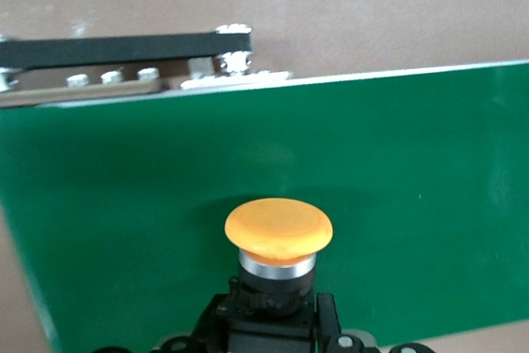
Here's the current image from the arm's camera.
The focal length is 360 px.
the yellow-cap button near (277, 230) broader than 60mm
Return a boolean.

False

